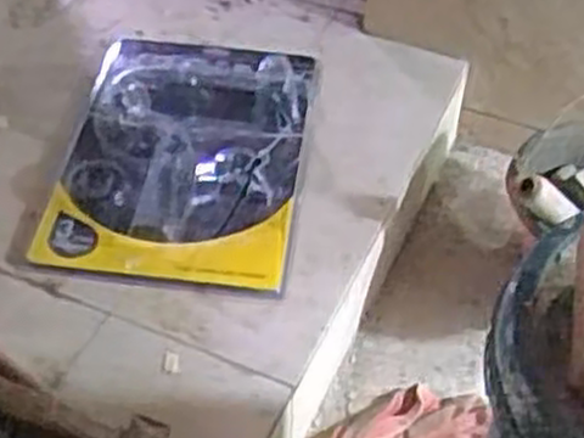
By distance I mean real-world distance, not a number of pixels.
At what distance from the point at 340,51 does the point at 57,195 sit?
456 mm

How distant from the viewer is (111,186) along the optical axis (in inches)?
41.17

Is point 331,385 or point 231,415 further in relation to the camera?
point 331,385

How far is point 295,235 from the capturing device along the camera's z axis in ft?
3.354

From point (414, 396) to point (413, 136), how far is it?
0.312 metres

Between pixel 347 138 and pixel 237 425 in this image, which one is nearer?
pixel 237 425

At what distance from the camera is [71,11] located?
4.290ft

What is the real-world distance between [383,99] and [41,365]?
0.558m

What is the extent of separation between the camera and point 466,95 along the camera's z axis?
131.4 centimetres

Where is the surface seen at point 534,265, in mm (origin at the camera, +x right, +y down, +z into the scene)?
(166, 32, 663)

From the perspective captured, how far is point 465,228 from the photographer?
123.4 centimetres

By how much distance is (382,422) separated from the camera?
982mm

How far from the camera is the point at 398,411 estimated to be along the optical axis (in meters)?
1.006

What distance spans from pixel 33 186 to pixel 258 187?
0.821 ft

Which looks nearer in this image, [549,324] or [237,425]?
[549,324]

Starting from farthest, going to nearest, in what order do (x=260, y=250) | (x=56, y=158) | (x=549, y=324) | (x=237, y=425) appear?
(x=56, y=158) → (x=260, y=250) → (x=237, y=425) → (x=549, y=324)

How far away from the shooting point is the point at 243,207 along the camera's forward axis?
1.037m

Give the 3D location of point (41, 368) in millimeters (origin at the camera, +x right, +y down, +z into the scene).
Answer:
(-236, 140, 906)

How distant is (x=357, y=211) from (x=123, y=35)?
0.437 metres

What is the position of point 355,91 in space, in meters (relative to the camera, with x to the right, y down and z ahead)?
(0.082, -0.164, 1.237)

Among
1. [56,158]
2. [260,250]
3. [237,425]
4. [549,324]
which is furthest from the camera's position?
[56,158]

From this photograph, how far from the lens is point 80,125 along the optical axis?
112.5cm

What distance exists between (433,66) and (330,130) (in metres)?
0.197
